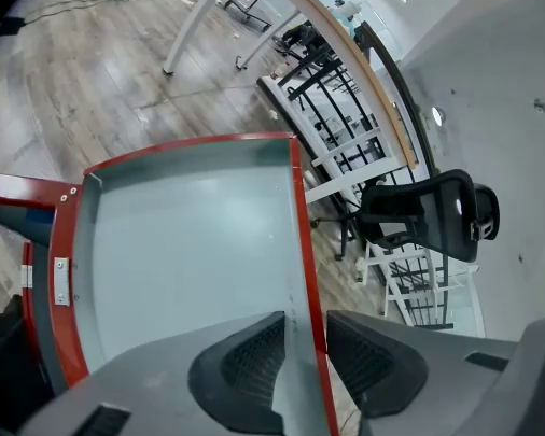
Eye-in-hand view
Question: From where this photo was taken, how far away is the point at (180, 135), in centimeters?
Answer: 72.7 centimeters

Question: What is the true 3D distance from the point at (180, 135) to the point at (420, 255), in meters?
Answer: 2.052 meters

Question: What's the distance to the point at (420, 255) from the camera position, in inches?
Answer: 45.2 inches

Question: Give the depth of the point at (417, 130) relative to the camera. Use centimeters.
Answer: 95.8 centimeters

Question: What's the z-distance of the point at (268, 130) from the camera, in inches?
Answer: 46.4 inches

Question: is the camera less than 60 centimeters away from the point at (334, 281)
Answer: no

